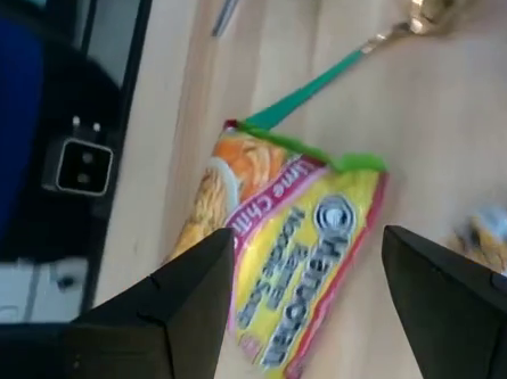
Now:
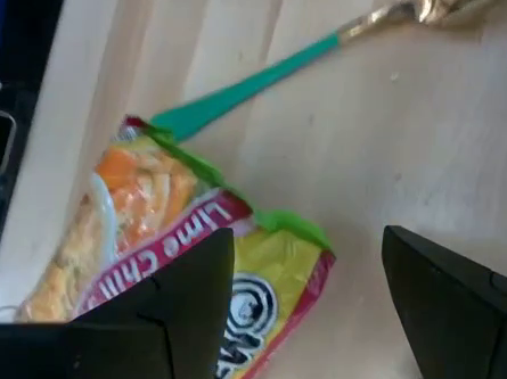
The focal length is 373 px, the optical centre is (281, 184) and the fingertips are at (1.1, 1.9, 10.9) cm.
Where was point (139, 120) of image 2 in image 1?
[236, 121]
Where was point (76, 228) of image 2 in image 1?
[204, 196]
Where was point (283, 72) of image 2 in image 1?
[327, 79]
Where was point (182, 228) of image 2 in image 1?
[284, 177]
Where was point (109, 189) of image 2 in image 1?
[228, 163]
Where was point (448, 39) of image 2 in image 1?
[435, 41]
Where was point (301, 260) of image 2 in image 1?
[366, 181]
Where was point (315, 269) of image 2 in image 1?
[376, 186]
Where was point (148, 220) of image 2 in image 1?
[259, 177]
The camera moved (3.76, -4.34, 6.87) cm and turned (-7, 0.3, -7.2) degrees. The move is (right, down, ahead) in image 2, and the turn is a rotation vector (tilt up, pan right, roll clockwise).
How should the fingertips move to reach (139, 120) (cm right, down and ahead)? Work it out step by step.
Same point in image 1: (236, 121)
Lens distortion: small
Without the rotation = (236, 121) rotated by (7, -0.3, 7.2) degrees = (244, 67)
Disparity in x = 244 − 139 = 105 px
Pixels from centre = 244 − 281 = -37 px
Depth = (focal length × move right − pixels from centre × move ahead) ÷ disparity = (373 × 3.76 − (-37) × 6.87) ÷ 105 = (1402.48 − (-254.19)) ÷ 105 = 1656.67 ÷ 105 = 15.8 cm
Right of the camera = (x − centre x) × depth ÷ focal length = (139 − 281) × 15.8 ÷ 373 = -6.0 cm
Down from the camera = (y − centre y) × depth ÷ focal length = (120 − 184) × 15.8 ÷ 373 = -2.7 cm
Offset = (right, down, depth) − fingertips = (-6.0, -2.7, 15.8) − (1.1, 1.9, 10.9) = (-7.1, -4.6, 4.9) cm
Between the fingers? no
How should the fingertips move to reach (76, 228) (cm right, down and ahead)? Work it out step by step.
Same point in image 1: (204, 196)
Lens distortion: small
Without the rotation = (204, 196) rotated by (7, -0.3, 7.2) degrees = (204, 140)
Disparity in x = 204 − 76 = 128 px
Pixels from centre = 204 − 281 = -77 px
Depth = (focal length × move right − pixels from centre × move ahead) ÷ disparity = (373 × 3.76 − (-77) × 6.87) ÷ 128 = (1402.48 − (-528.99)) ÷ 128 = 1931.47 ÷ 128 = 15.1 cm
Right of the camera = (x − centre x) × depth ÷ focal length = (76 − 281) × 15.1 ÷ 373 = -8.3 cm
Down from the camera = (y − centre y) × depth ÷ focal length = (228 − 184) × 15.1 ÷ 373 = 1.8 cm
Offset = (right, down, depth) − fingertips = (-8.3, 1.8, 15.1) − (1.1, 1.9, 10.9) = (-9.4, -0.1, 4.2) cm
Between the fingers? no
